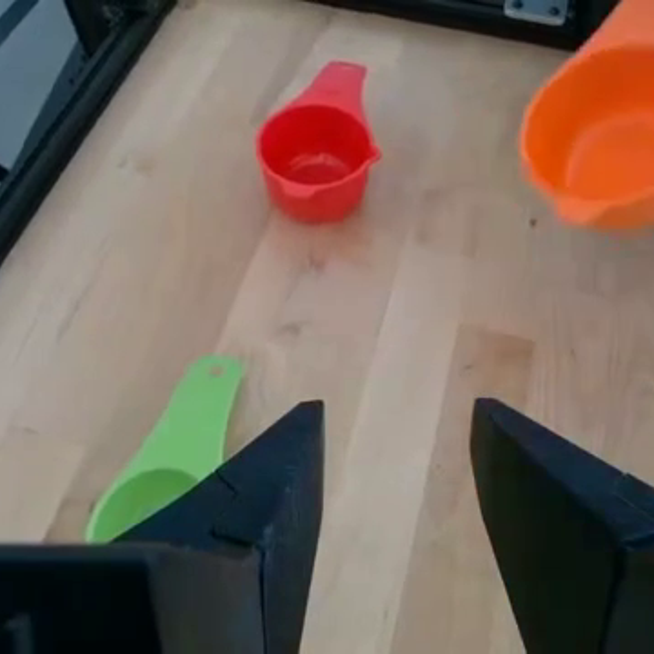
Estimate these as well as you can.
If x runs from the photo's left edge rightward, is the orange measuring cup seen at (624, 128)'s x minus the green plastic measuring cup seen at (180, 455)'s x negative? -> no
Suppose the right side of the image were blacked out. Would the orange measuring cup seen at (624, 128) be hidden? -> yes
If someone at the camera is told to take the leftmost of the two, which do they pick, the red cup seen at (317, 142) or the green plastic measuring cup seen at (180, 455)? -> the green plastic measuring cup
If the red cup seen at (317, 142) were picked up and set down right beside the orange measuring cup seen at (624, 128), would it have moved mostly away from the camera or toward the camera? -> toward the camera
